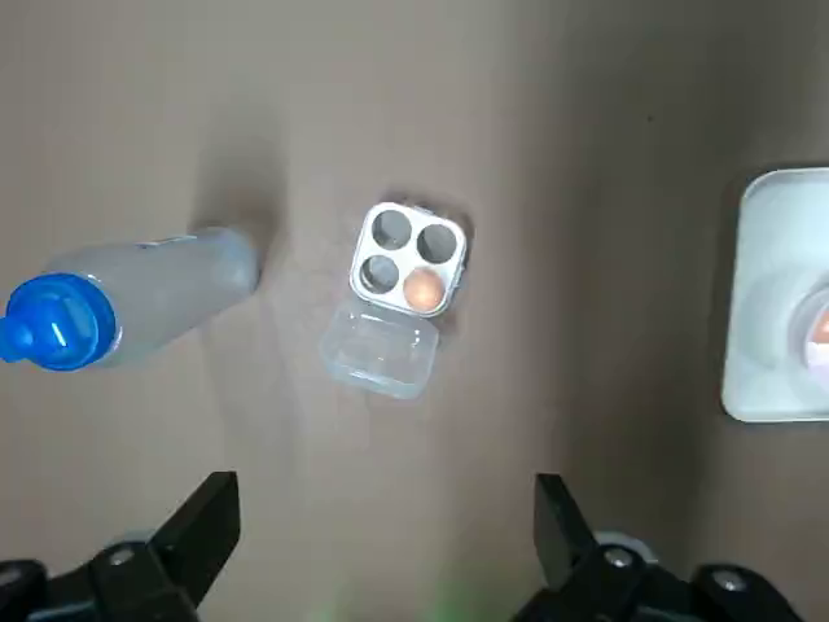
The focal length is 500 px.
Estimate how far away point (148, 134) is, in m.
0.52
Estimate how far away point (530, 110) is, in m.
0.49
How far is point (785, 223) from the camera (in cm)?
50.4
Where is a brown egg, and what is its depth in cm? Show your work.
Position in the image: (421, 285)
Opposite edges: (408, 275), (438, 304)
Apparent size = √((438 − 408)² + (304 − 275)²) = 42 px
True size ≈ 4.1 cm
Distance from the camera = focal length × true size ÷ apparent size = 500 × 4.1 ÷ 42 = 48.8 cm
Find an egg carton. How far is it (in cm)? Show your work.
Position in the image: (404, 239)
Opposite edges: (356, 245), (460, 273)
Apparent size = √((460 − 356)² + (273 − 245)²) = 108 px
True size ≈ 10.9 cm
Distance from the camera = focal length × true size ÷ apparent size = 500 × 10.9 ÷ 108 = 50.5 cm
